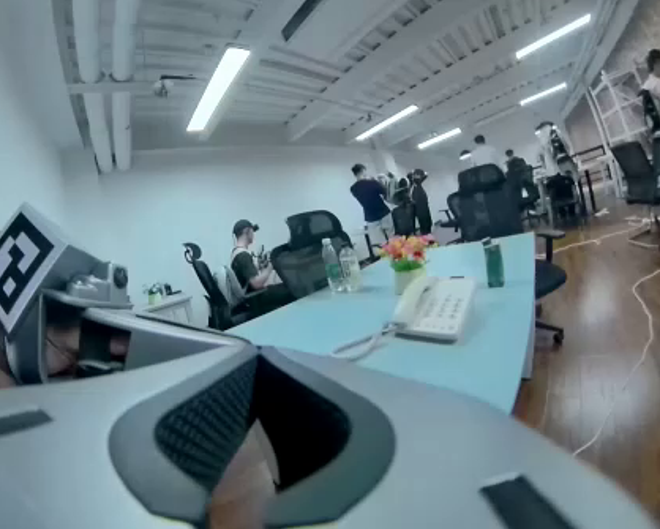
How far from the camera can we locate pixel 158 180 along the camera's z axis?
7.779ft

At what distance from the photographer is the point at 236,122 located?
3068 millimetres

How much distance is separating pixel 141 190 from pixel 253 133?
6.397 ft

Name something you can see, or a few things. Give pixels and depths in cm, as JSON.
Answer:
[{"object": "telephone", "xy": [435, 308], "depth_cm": 55.8}]

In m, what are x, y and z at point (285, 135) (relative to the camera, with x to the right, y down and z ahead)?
(-0.683, -2.185, 3.624)

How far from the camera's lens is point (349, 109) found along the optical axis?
12.078 ft

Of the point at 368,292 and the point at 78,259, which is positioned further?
the point at 368,292

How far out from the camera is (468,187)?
155.6cm

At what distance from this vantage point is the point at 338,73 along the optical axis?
270.8 centimetres

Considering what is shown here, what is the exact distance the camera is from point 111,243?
2021 mm

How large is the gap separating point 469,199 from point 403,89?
3.39 metres

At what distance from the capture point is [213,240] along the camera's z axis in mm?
2849

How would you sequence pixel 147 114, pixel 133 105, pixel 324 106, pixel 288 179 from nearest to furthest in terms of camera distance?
pixel 133 105, pixel 147 114, pixel 324 106, pixel 288 179

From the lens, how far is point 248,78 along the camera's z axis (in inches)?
86.51

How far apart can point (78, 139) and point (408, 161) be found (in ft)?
18.73

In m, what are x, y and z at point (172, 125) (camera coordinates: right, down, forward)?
(-2.071, -1.884, 2.417)

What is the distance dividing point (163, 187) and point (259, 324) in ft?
8.80

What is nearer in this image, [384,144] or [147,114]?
[147,114]
